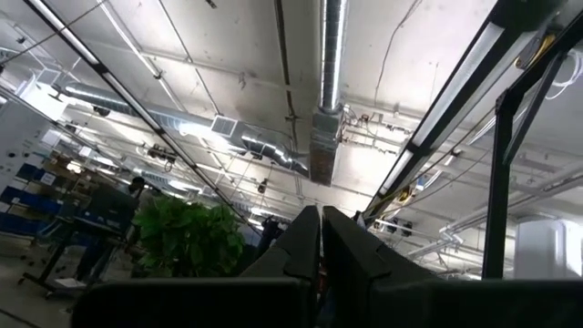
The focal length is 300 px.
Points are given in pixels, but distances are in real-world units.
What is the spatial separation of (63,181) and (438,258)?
6891mm

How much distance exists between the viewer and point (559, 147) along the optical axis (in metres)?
2.682

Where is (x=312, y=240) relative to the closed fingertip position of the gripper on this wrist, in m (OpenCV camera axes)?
(-0.005, 0.000, -0.033)

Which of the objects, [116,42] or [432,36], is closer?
[432,36]

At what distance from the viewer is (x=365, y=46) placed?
232.0 cm

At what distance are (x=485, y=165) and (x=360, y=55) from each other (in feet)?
6.230

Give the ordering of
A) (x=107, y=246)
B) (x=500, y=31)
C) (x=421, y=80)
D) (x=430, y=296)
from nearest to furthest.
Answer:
(x=430, y=296), (x=500, y=31), (x=421, y=80), (x=107, y=246)

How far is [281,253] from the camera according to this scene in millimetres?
69

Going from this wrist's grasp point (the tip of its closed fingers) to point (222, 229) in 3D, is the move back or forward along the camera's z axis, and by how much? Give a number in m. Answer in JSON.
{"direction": "forward", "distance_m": 0.489}

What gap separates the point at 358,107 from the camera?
9.800 ft

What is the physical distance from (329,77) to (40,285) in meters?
4.565

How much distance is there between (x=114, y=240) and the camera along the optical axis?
4.328 m

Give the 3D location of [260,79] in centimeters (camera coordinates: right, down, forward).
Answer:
(-33.9, -88.7, 300.8)

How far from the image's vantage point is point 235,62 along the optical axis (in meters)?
2.892

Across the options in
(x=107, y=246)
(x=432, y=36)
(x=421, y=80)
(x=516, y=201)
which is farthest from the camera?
(x=107, y=246)

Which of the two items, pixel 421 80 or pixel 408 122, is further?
pixel 408 122

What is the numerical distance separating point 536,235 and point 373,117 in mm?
2511

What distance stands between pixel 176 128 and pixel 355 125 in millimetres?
2346

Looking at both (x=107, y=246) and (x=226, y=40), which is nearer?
(x=226, y=40)

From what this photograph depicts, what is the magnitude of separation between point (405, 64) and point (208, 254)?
2291 mm

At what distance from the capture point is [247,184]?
5.557 meters

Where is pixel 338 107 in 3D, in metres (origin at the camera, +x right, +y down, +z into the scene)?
(0.413, -0.551, 2.767)

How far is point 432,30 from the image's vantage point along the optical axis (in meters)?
2.046

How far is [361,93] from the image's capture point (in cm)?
278.4

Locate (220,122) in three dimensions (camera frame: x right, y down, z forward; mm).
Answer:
(-941, -568, 3787)

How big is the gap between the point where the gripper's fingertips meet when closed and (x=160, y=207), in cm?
52.6

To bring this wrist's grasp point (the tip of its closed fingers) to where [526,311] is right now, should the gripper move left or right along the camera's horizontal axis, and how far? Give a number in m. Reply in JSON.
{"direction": "right", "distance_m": 0.018}
